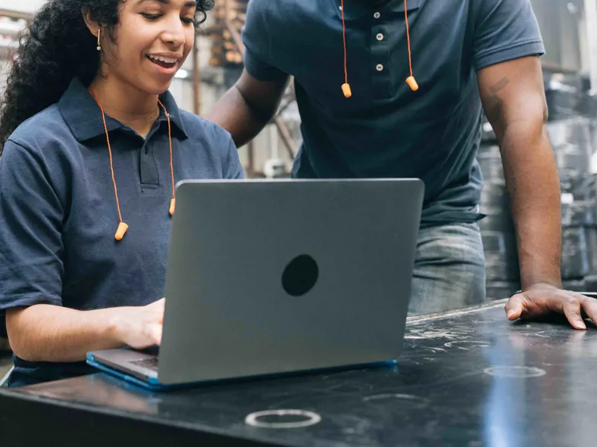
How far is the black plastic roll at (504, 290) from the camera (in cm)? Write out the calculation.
Edge pixels: (485, 289), (519, 289)
Real size ≈ 15.9 cm
Size in the image = 519 - 485 = 34 px
Focal length ≈ 860 px
Depth = focal length × real size / size in the image = 860 × 15.9 / 34 = 402.2 cm
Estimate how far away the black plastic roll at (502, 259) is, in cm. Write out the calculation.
Edge pixels: (497, 231), (503, 281)
Real size ≈ 24.3 cm
Size in the image = √((503 - 497)² + (281 - 231)²) = 50 px
Depth = focal length × real size / size in the image = 860 × 24.3 / 50 = 418.0 cm
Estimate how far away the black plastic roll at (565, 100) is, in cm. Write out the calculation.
Edge pixels: (545, 93), (585, 93)
Real size ≈ 21.6 cm
Size in the image = 585 - 545 = 40 px
Depth = focal length × real size / size in the image = 860 × 21.6 / 40 = 464.4 cm
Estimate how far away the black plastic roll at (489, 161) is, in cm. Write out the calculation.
Edge pixels: (486, 144), (495, 184)
Real size ≈ 20.2 cm
Size in the image = √((495 - 486)² + (184 - 144)²) = 41 px
Depth = focal length × real size / size in the image = 860 × 20.2 / 41 = 423.7 cm
